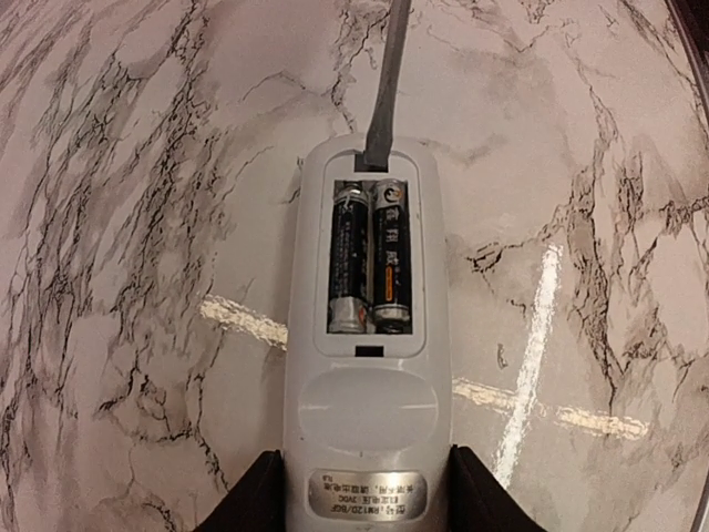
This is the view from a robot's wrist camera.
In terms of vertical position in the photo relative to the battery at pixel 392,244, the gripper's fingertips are further down.
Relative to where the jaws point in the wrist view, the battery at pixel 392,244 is 5.4 centimetres up.
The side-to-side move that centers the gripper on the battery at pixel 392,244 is 0.7 centimetres to the right.
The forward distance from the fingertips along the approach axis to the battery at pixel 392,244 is 2.9 centimetres.
